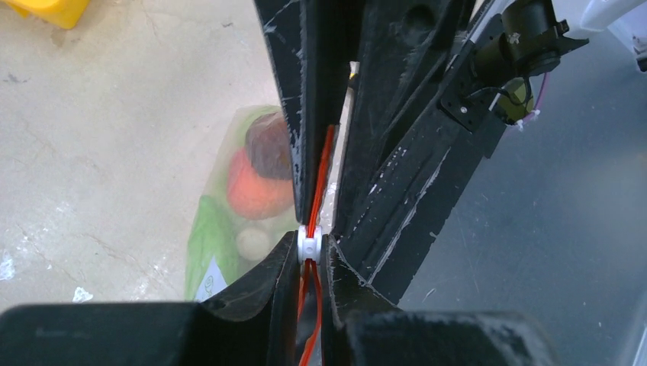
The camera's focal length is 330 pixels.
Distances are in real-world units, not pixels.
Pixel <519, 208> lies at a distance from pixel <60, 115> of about 595 millimetres.
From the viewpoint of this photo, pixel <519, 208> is 487 millimetres away.
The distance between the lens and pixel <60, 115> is 344 millimetres.
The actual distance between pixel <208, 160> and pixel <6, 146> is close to 193 millimetres.
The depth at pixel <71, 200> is 338 millimetres.
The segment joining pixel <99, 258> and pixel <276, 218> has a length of 187 millimetres.
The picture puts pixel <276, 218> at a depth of 377 millimetres.
